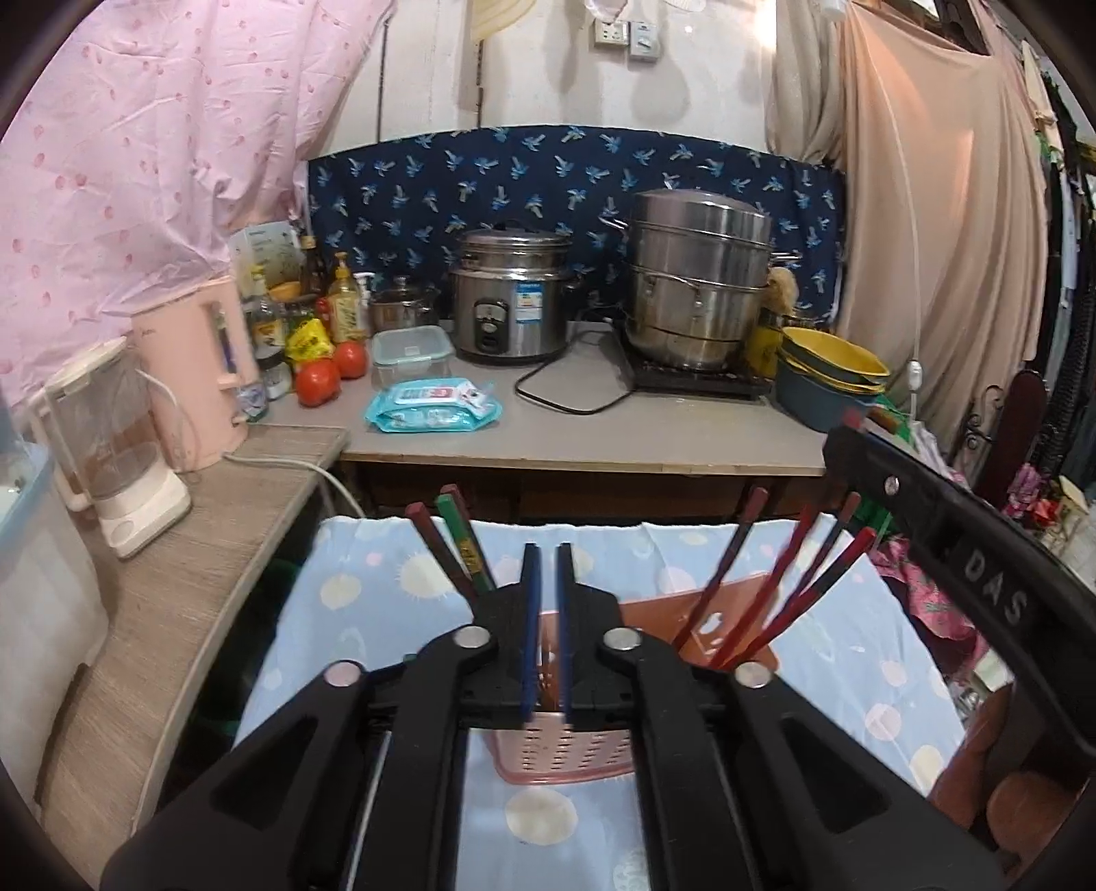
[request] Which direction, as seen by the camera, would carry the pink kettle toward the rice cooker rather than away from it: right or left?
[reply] Right
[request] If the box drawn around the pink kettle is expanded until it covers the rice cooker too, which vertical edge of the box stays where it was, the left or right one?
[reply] Left
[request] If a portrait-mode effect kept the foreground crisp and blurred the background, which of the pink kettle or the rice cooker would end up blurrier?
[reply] The rice cooker
